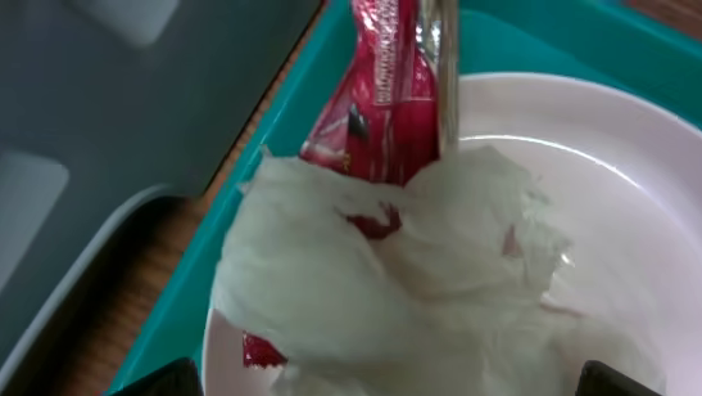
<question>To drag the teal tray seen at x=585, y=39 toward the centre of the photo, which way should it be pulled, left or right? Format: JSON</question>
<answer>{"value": "left"}</answer>
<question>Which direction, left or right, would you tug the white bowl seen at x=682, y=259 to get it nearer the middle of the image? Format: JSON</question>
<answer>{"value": "left"}</answer>
